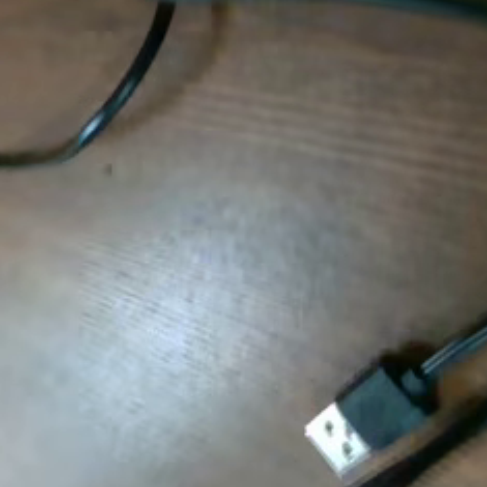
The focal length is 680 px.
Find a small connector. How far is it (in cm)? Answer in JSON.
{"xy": [384, 407], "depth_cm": 13.0}
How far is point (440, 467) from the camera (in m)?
0.135
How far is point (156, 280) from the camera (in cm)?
17.6
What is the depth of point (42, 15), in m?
0.175
